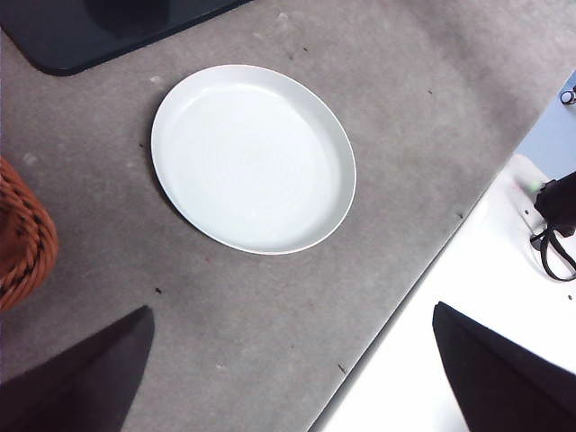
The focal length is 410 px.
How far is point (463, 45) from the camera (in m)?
0.569
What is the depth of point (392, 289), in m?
0.384
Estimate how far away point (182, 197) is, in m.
0.331
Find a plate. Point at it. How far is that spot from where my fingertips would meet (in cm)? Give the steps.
Where the fingertips would meet: at (298, 314), depth ≈ 12.3 cm
Plate: at (193, 108), depth ≈ 36.6 cm
Forward = object depth − fingertip depth = 36.6 − 12.3 = 24.3 cm
Right of the fingertips ≈ -9.1 cm
Down from the fingertips ≈ -12.6 cm
Straight-line distance = √(forward² + right² + down²) = √(24.3² + (-9.1)² + (-12.6)²) = 28.8 cm
